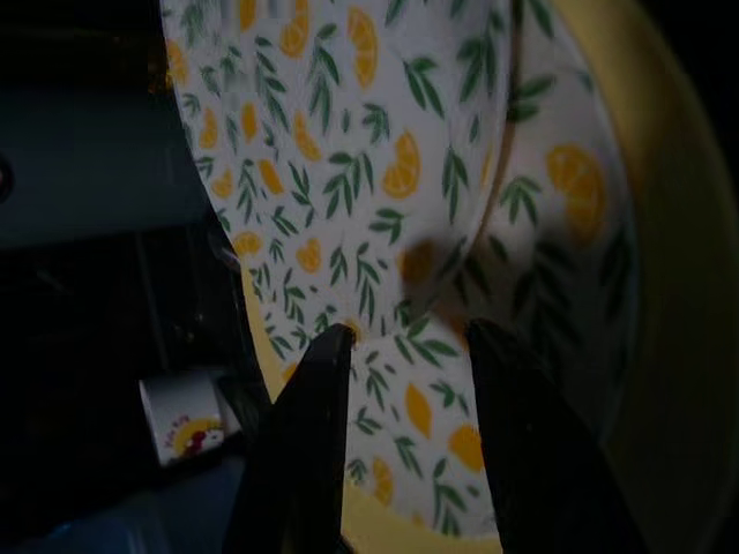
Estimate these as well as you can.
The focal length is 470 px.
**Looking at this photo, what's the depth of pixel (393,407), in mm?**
155 millimeters

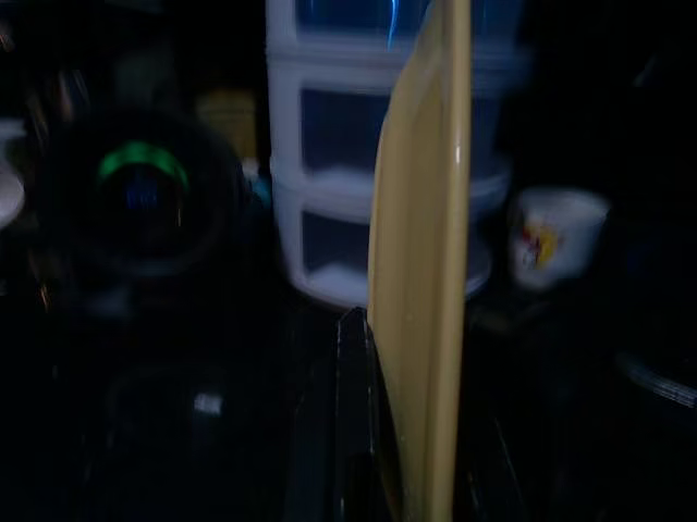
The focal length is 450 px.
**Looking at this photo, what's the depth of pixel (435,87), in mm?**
82 millimeters

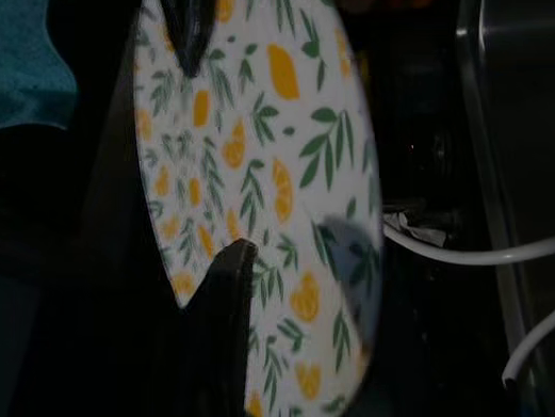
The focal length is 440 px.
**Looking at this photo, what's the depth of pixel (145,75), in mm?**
247 millimeters

